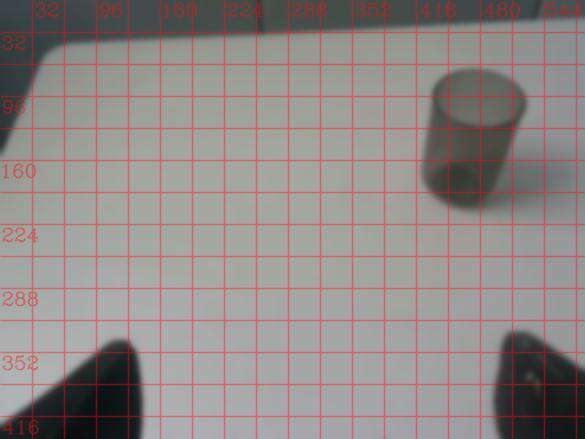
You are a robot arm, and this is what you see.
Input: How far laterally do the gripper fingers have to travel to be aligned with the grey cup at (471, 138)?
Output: 6.0 inches right
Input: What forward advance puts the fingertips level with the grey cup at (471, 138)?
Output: 11.2 inches
